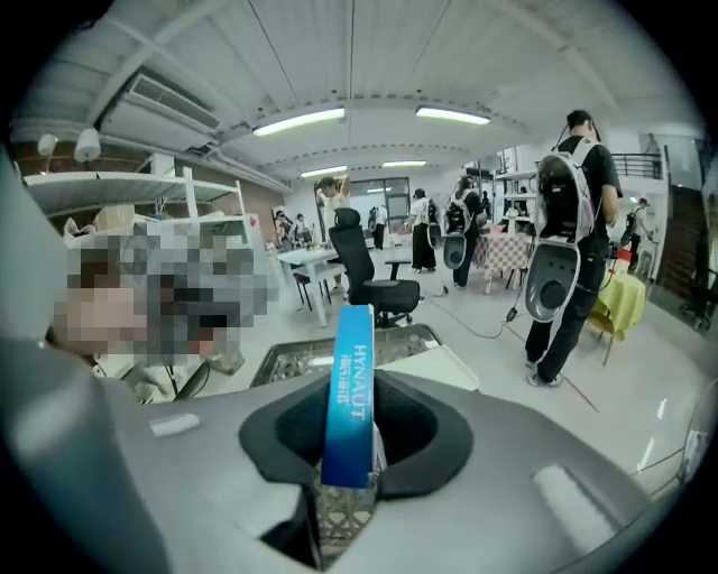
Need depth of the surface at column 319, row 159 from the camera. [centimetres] 345.1 centimetres or so.
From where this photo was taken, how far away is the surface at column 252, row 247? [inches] That's 91.8 inches.
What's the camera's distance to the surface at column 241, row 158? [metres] 2.516 metres.
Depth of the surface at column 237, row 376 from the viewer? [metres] Approximately 1.249 metres.
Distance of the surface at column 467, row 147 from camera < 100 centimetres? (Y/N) N.
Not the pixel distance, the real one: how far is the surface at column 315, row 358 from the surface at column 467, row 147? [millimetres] They're about 5333 millimetres apart.
